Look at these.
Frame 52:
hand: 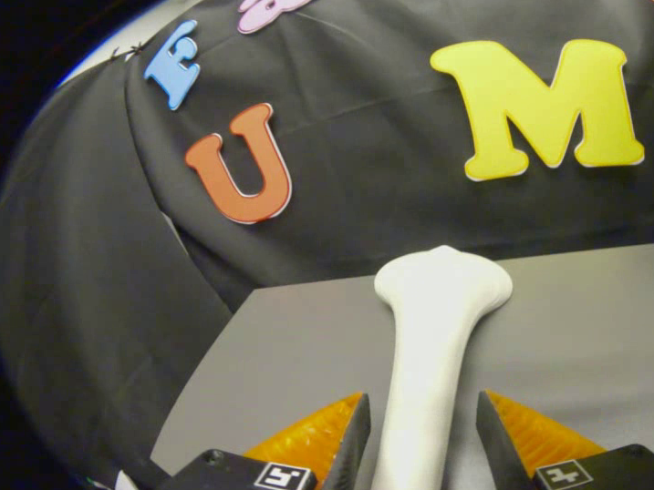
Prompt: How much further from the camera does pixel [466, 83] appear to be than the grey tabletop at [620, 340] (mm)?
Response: By about 264 millimeters.

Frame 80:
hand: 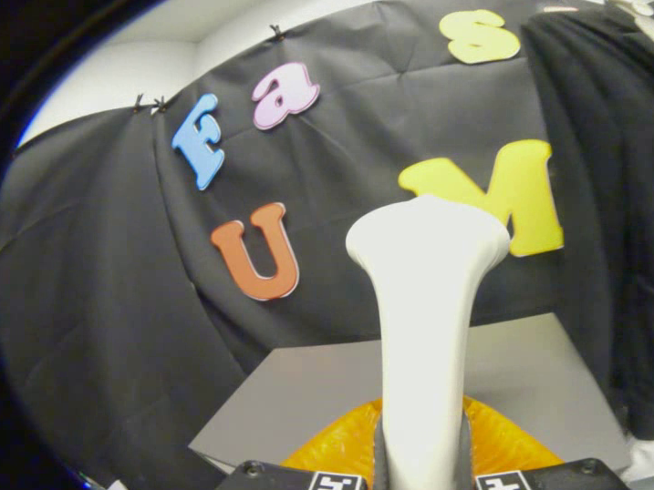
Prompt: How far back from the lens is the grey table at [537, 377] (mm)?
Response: Maybe 235 millimeters.

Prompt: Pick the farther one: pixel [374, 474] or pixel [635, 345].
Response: That's pixel [635, 345].

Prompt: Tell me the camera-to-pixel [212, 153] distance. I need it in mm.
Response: Around 803 millimeters.

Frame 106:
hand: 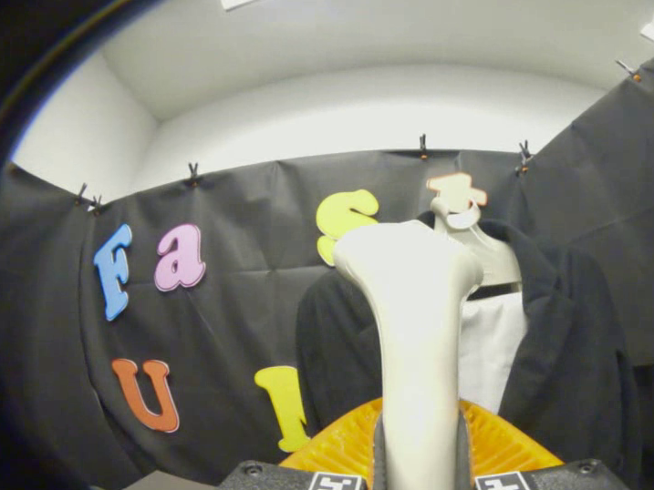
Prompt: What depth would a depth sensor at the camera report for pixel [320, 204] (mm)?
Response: About 858 millimeters.

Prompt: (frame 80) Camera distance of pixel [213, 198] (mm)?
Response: Pixel [213, 198] sits about 850 millimeters away.

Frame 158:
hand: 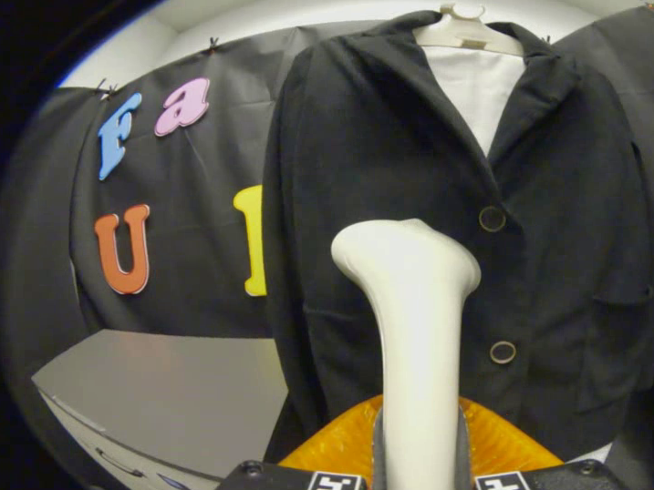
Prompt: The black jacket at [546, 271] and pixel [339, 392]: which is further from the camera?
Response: Looks like pixel [339, 392].

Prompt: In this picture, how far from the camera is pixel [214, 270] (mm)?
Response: Maybe 781 millimeters.

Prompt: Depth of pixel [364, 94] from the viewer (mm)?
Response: Pixel [364, 94] sits about 236 millimeters away.

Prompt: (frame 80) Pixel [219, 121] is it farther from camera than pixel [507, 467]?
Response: yep

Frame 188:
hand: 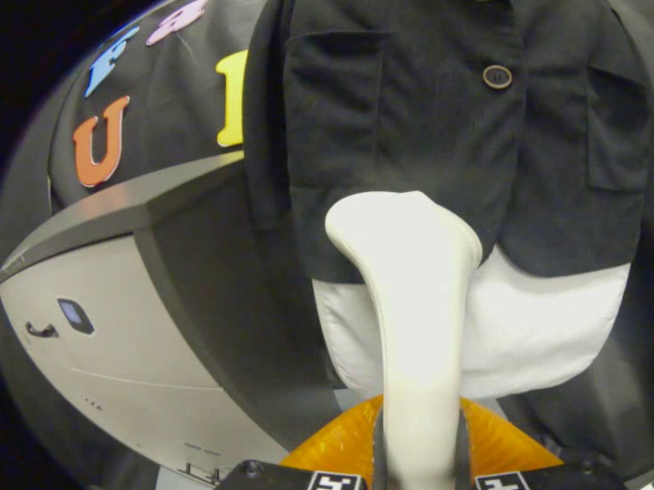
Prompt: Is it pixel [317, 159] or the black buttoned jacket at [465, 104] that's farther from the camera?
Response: Pixel [317, 159] is further away.

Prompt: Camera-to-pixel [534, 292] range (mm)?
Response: About 189 millimeters from the camera.

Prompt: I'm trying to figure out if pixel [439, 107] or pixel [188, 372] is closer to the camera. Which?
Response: The nearer one is pixel [439, 107].

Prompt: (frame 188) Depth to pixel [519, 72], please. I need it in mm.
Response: The camera is 129 millimeters from pixel [519, 72].

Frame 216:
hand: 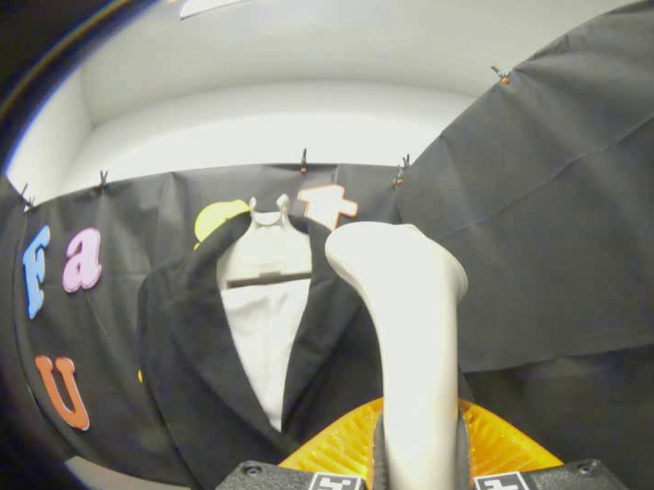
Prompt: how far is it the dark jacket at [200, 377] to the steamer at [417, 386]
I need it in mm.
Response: Somewhere around 237 millimeters.

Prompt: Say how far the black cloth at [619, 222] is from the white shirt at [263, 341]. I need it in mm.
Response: ~536 millimeters

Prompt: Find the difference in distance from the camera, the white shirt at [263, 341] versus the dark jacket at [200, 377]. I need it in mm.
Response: About 62 millimeters.

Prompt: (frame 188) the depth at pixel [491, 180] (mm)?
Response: Around 163 millimeters.

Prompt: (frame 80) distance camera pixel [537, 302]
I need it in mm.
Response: It's about 561 millimeters away.

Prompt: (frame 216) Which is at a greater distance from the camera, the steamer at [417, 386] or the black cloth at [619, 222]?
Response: Probably the black cloth.

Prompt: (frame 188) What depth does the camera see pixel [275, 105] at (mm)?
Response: That's 233 millimeters.

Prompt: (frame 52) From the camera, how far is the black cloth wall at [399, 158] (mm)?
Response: 510 millimeters or so.

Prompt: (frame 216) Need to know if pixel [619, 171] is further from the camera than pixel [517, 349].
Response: nope

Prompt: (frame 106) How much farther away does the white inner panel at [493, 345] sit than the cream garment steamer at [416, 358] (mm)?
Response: Approximately 121 millimeters.

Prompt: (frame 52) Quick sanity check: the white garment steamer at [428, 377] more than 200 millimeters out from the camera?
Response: nope

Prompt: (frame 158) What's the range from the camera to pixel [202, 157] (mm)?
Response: Estimated at 755 millimeters.

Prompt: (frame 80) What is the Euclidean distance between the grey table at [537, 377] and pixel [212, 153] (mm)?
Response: Best guess: 961 millimeters.

